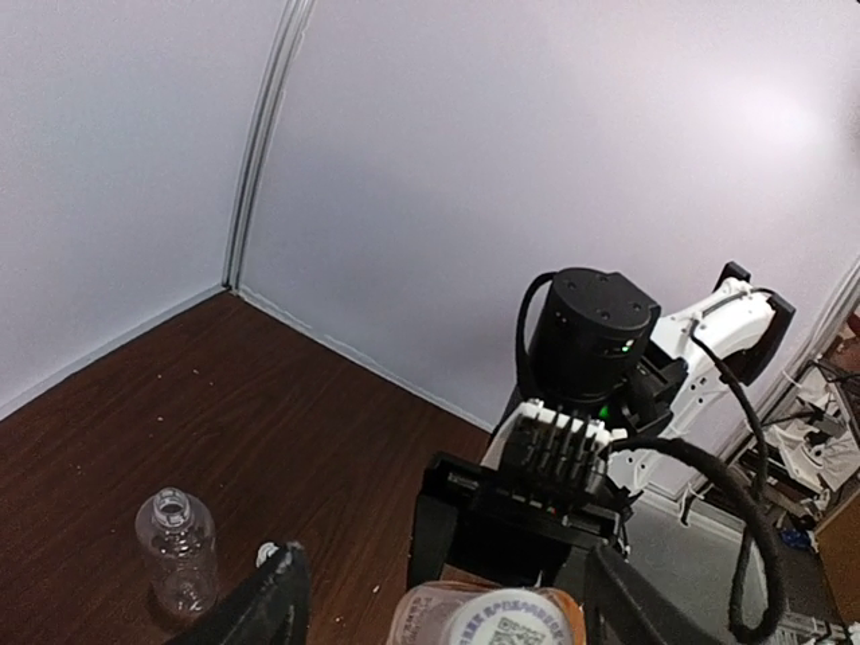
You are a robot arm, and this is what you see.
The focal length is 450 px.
Which direction should the gripper move sideways to line up with the white cap at (505, 612)?
right
Which horizontal direction in the frame leads the bottle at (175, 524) to the white cap at (505, 612)?
right
i need to know: does the white cap at (505, 612) go farther from the camera or closer to the camera when it's moved to the bottle?
farther
